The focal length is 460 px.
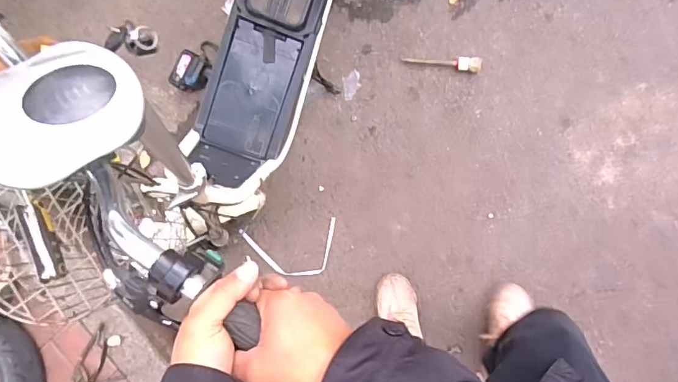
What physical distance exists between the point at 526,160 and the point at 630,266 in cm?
39.4

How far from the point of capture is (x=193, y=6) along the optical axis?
140.0 centimetres

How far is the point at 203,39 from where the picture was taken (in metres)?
1.42

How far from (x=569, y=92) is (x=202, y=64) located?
3.402 ft

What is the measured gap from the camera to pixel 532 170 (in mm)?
1231

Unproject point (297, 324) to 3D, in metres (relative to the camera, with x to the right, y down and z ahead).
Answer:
(-0.032, 0.103, 0.356)

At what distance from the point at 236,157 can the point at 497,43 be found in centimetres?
75.3

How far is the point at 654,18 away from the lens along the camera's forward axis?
44.99 inches

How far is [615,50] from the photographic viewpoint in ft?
3.84

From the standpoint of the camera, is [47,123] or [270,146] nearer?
[47,123]

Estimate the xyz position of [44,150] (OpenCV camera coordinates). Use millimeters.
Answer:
(-255, -34, 416)

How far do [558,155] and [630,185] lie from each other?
0.20m

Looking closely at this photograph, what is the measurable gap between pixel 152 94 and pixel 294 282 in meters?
0.72

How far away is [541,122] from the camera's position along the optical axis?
4.023 feet

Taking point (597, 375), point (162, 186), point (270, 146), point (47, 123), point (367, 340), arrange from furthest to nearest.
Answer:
point (270, 146), point (162, 186), point (597, 375), point (47, 123), point (367, 340)

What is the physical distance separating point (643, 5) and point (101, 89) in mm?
1280

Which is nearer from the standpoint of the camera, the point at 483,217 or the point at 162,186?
the point at 162,186

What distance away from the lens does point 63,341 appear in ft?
4.40

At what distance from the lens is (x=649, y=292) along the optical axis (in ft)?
3.87

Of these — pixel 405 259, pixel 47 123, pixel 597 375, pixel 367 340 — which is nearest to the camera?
pixel 367 340

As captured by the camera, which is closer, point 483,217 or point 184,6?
point 483,217

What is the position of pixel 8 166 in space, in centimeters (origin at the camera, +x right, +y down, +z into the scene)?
(-28.0, -2.0, 40.8)

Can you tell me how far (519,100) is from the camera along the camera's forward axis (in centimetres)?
123.5
